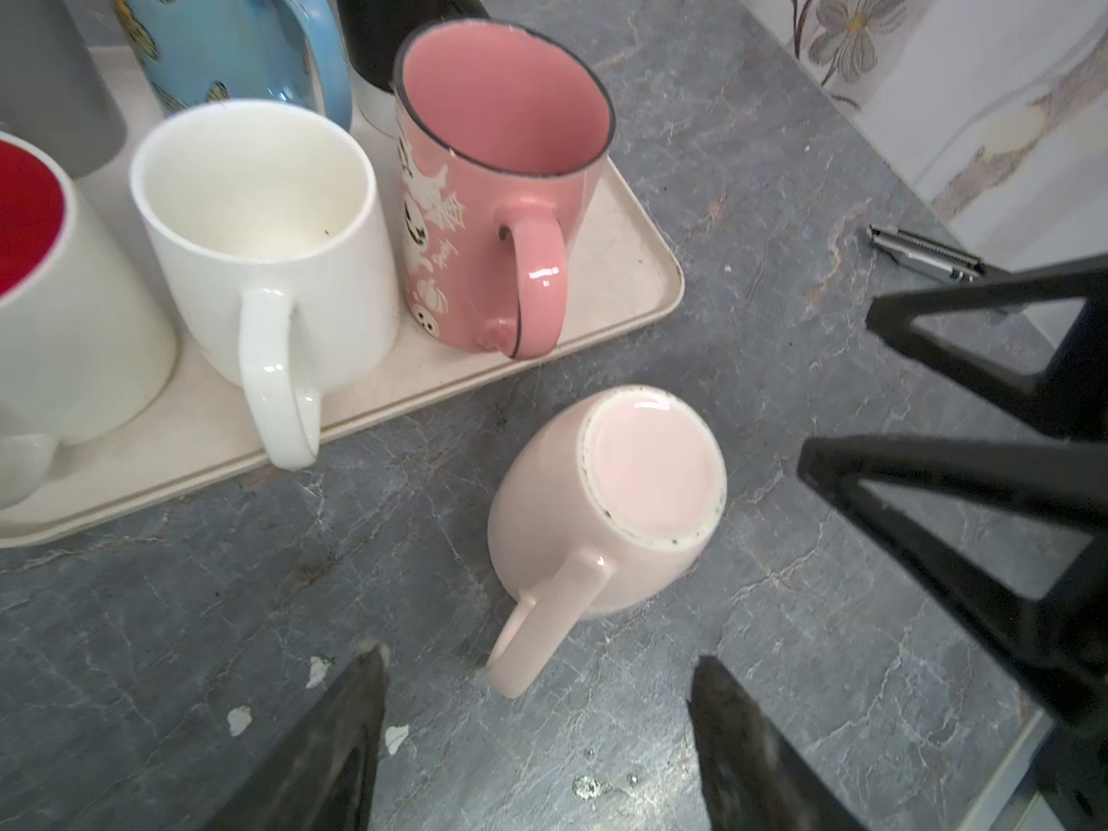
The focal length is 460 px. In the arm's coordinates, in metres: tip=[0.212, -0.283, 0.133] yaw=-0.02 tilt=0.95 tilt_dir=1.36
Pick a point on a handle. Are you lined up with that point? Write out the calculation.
Handle: at (544, 618)
Spot straight below the gripper: (463, 668)
Gap right in the picture ~ 0.020 m
Gap up in the picture ~ 0.015 m
Picture right, in the arm's axes = (cos(yaw), sin(yaw)) = (cos(-0.02), sin(-0.02)) = (1.000, -0.020)
Picture up, in the arm's axes = (-sin(yaw), cos(yaw)) = (0.020, 1.000)
Move = gap right * picture right + gap up * picture up = 0.020 * (1.000, -0.020) + 0.015 * (0.020, 1.000) = (0.020, 0.015) m
Goal = tip + move = (0.212, -0.283) + (0.020, 0.015) = (0.232, -0.268) m
Length of the move = sqrt(0.020**2 + 0.015**2) = 0.025 m
Lined up (within 0.02 m)? 0.025 >= 0.02, so no
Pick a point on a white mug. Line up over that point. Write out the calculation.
White mug: at (253, 183)
Spot straight below the gripper: (463, 668)
Gap right in the picture ~ -0.108 m
Gap up in the picture ~ 0.176 m
Picture right, in the arm's axes = (cos(yaw), sin(yaw)) = (cos(-0.02), sin(-0.02)) = (1.000, -0.020)
Picture up, in the arm's axes = (-sin(yaw), cos(yaw)) = (0.020, 1.000)
Move = gap right * picture right + gap up * picture up = -0.108 * (1.000, -0.020) + 0.176 * (0.020, 1.000) = (-0.104, 0.178) m
Goal = tip + move = (0.212, -0.283) + (-0.104, 0.178) = (0.108, -0.105) m
Length of the move = sqrt((-0.104)**2 + 0.178**2) = 0.206 m
Lined up already (within 0.02 m)? 0.206 >= 0.02, so no
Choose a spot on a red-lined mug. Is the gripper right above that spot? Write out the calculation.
Red-lined mug: at (507, 116)
Spot straight below the gripper: (463, 668)
Gap right in the picture ~ -0.003 m
Gap up in the picture ~ 0.213 m
Picture right, in the arm's axes = (cos(yaw), sin(yaw)) = (cos(-0.02), sin(-0.02)) = (1.000, -0.020)
Picture up, in the arm's axes = (-sin(yaw), cos(yaw)) = (0.020, 1.000)
Move = gap right * picture right + gap up * picture up = -0.003 * (1.000, -0.020) + 0.213 * (0.020, 1.000) = (0.001, 0.213) m
Goal = tip + move = (0.212, -0.283) + (0.001, 0.213) = (0.213, -0.070) m
Length of the move = sqrt(0.001**2 + 0.213**2) = 0.213 m
Lined up (within 0.02 m)? 0.213 >= 0.02, so no
